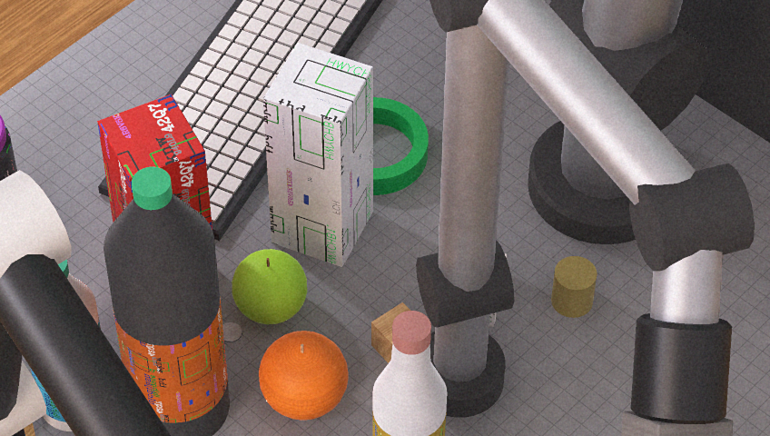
To fit around the cylinder, the fingers should spread 0.04 metres.
The span of the cylinder along its longest direction is 0.06 metres.
In the real scene, the bottle at pixel x=409, y=383 and the cylinder at pixel x=574, y=286 are separated by 0.28 metres, point to point.
